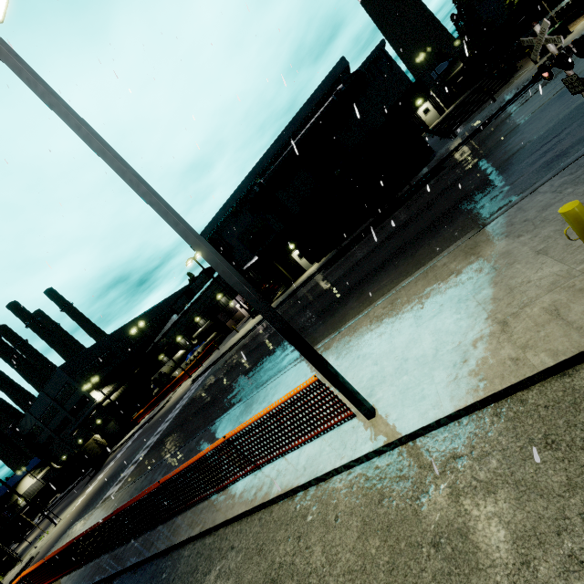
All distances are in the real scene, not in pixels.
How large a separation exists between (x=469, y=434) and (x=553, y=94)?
16.9m

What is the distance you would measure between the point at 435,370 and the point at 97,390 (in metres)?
56.2

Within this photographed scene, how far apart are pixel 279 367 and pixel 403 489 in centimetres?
912

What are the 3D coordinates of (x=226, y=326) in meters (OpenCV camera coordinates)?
(-10.52, 5.52, 47.06)

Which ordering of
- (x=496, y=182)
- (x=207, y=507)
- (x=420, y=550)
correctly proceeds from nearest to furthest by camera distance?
(x=420, y=550) → (x=207, y=507) → (x=496, y=182)

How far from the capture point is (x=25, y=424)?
5406 centimetres

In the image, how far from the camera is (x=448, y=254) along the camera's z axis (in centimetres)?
792

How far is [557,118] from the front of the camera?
10.3 meters

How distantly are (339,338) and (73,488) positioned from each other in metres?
63.1

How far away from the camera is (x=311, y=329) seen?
13.4m

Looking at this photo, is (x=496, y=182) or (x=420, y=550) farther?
(x=496, y=182)

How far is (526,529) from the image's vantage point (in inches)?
104

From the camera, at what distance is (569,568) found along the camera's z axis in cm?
228

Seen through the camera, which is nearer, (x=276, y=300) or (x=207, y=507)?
(x=207, y=507)

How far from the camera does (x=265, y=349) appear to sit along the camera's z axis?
18.0 meters

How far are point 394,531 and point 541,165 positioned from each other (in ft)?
33.1

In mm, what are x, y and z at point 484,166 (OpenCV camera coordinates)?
(8241, -5358, 12469)

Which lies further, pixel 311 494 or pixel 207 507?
pixel 207 507

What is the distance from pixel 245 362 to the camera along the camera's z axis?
1927 centimetres

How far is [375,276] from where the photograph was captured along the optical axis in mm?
12234

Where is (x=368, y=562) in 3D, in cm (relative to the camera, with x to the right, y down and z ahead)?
(91, 322, 347)

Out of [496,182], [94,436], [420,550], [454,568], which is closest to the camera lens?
[454,568]

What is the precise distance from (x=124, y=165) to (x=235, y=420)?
9.21m
